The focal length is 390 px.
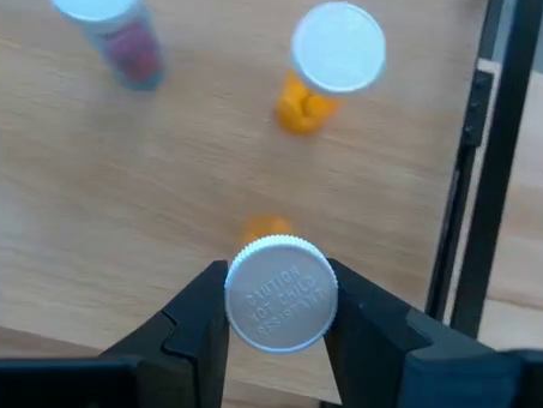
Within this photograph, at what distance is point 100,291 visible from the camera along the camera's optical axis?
159 millimetres

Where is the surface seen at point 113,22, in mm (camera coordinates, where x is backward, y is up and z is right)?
(-107, 52, -45)

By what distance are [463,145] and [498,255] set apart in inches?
7.94

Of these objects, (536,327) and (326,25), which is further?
(536,327)

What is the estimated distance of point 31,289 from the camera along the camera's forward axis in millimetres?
156

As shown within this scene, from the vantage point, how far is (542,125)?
1.138 ft

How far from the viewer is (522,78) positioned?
0.146 m

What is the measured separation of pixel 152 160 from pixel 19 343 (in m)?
0.234

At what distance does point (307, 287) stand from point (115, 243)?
10.3 centimetres

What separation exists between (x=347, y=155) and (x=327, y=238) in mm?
37

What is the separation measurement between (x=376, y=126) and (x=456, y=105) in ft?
0.123

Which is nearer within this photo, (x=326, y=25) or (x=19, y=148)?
(x=326, y=25)

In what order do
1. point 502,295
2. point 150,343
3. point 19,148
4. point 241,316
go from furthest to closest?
point 502,295, point 19,148, point 241,316, point 150,343

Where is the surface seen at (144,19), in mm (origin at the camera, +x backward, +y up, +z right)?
(-123, 60, -41)

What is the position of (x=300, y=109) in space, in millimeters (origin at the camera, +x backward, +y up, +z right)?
(-155, 37, 11)

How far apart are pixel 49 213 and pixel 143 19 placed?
0.298ft

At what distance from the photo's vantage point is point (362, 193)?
0.568ft

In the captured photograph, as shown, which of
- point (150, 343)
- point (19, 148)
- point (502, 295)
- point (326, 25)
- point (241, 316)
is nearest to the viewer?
point (150, 343)

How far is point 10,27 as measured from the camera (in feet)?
0.525

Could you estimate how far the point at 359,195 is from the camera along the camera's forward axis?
17.3 cm

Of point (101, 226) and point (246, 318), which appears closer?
point (246, 318)

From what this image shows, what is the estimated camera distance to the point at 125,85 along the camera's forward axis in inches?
6.39

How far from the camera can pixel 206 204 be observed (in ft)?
0.544
